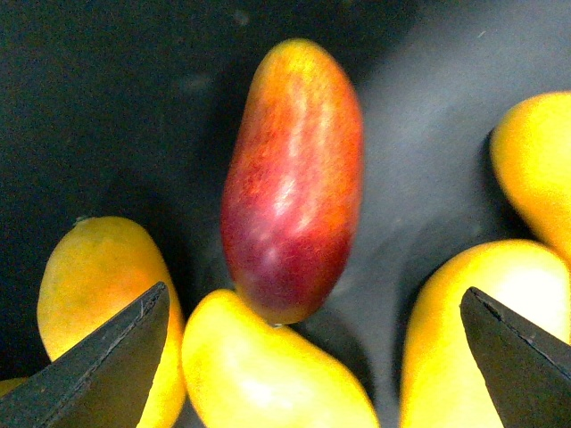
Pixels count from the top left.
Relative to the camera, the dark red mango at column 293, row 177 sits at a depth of 12.6 centimeters.
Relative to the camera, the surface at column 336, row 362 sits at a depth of 16.7 centimeters.
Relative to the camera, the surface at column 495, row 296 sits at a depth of 13.4 centimeters.
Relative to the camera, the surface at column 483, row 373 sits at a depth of 9.1 centimeters.
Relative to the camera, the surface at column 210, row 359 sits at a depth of 15.6 centimeters.
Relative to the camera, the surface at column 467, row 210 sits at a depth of 17.1 centimeters.
